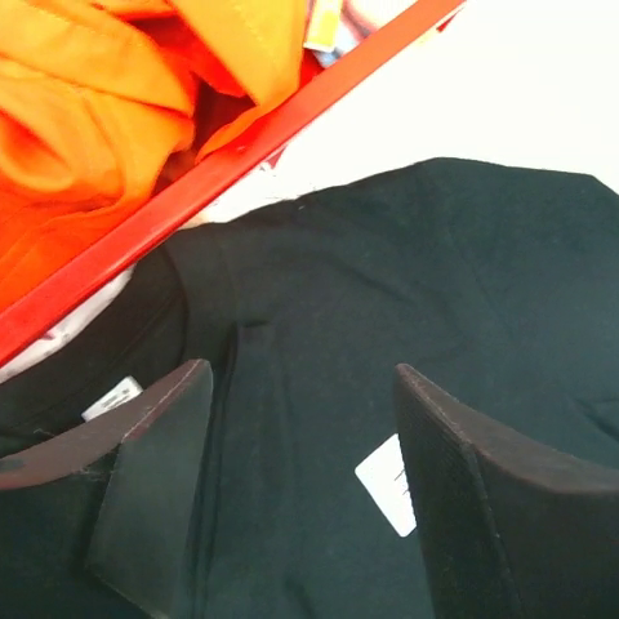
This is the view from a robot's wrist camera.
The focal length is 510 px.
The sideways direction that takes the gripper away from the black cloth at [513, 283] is left.
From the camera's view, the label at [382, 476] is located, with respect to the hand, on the right.
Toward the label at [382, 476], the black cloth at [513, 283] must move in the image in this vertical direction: down.
